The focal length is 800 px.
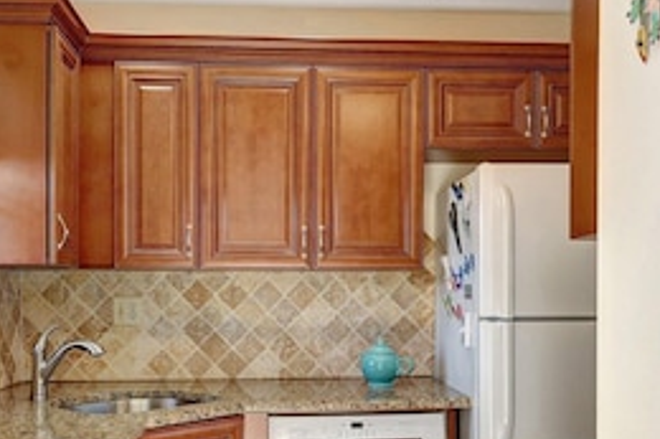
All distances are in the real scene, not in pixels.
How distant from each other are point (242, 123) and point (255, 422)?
3.69ft

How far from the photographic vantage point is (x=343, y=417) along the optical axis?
106 inches

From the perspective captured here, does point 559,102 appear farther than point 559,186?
Yes

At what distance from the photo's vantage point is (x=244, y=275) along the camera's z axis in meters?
3.29

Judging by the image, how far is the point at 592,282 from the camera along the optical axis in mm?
2682

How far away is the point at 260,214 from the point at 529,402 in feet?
3.91

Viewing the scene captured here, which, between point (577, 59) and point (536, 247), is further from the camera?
point (536, 247)

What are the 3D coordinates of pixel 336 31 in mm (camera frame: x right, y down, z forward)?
(24, -772, 3413)

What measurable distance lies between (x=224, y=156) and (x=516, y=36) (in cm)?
137

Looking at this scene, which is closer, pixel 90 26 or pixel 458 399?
pixel 458 399

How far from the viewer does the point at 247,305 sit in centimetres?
328

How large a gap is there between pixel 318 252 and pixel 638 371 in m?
2.05

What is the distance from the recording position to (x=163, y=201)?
9.89 feet

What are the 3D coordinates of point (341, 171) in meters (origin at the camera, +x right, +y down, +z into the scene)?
(0.04, -0.18, 3.08)

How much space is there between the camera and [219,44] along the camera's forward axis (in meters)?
3.02

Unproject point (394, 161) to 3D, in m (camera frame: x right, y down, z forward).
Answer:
(0.25, -0.22, 3.10)

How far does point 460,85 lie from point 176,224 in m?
1.22

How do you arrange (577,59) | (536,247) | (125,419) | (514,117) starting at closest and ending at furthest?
(577,59) → (125,419) → (536,247) → (514,117)

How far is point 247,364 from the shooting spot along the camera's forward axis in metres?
3.25

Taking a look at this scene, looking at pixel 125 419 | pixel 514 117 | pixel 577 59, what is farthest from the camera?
pixel 514 117

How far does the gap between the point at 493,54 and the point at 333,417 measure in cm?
151

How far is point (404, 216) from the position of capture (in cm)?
308

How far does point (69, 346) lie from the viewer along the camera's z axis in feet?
8.50
